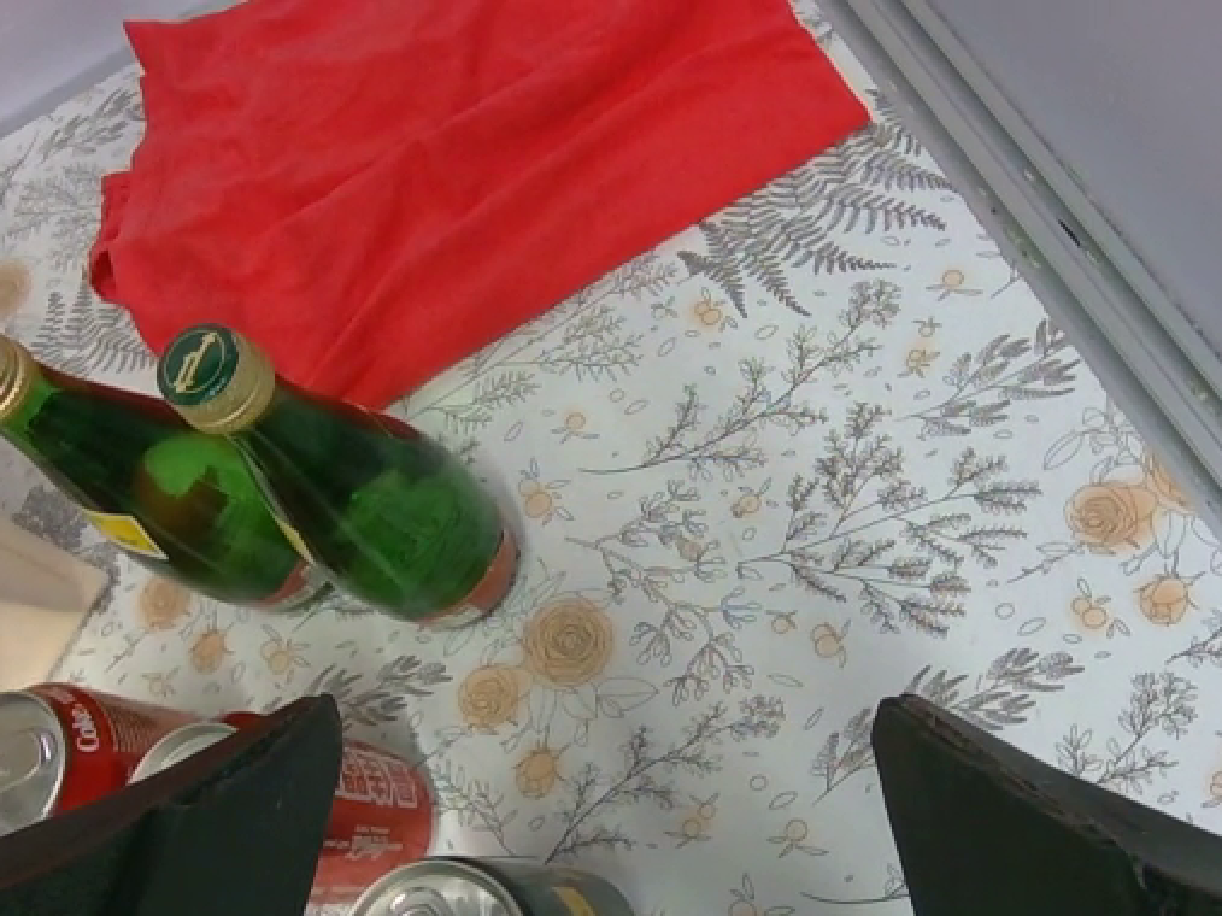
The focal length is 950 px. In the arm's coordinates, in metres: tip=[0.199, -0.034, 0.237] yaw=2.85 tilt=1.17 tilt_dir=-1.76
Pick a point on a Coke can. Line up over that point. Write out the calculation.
Coke can: at (32, 753)
Where the gripper would land: (745, 802)
Gap right in the picture ≈ -0.227 m
Gap up in the picture ≈ 0.010 m
Picture right, in the arm's axes = (cos(yaw), sin(yaw)) = (cos(2.85), sin(2.85)) = (-0.958, 0.287)
Picture up, in the arm's axes = (-sin(yaw), cos(yaw)) = (-0.287, -0.958)
Move = gap right × picture right + gap up × picture up = -0.227 × (-0.958, 0.287) + 0.010 × (-0.287, -0.958) = (0.215, -0.075) m
Goal = tip + move = (0.199, -0.034) + (0.215, -0.075) = (0.414, -0.109) m
Length of the move = √(0.215² + (-0.075)²) = 0.228 m
Already lined up (within 0.02 m)? 0.228 ≥ 0.02, so no
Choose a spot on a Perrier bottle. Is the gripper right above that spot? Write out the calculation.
Perrier bottle: at (172, 495)
Where the gripper would land: (745, 802)
Gap right in the picture ≈ -0.188 m
Gap up in the picture ≈ 0.100 m
Picture right, in the arm's axes = (cos(yaw), sin(yaw)) = (cos(2.85), sin(2.85)) = (-0.958, 0.287)
Picture up, in the arm's axes = (-sin(yaw), cos(yaw)) = (-0.287, -0.958)
Move = gap right × picture right + gap up × picture up = -0.188 × (-0.958, 0.287) + 0.100 × (-0.287, -0.958) = (0.151, -0.150) m
Goal = tip + move = (0.199, -0.034) + (0.151, -0.150) = (0.350, -0.184) m
Length of the move = √(0.151² + (-0.150)²) = 0.213 m
Lined up (within 0.02 m)? 0.213 ≥ 0.02, so no
